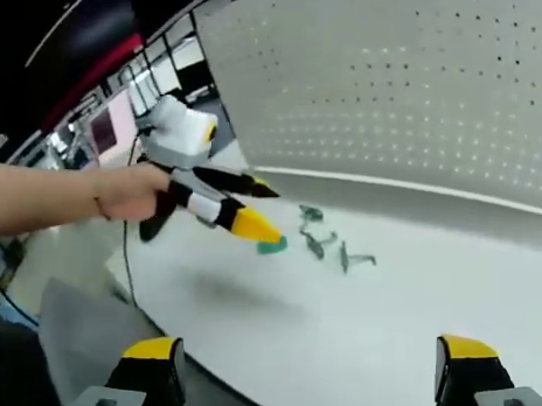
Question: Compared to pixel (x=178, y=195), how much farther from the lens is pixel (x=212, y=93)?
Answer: 2.409 m

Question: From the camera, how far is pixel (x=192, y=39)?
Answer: 3.898 m

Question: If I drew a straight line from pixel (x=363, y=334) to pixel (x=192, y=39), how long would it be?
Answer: 5.267 m

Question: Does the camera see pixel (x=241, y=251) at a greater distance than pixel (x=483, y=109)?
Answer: yep

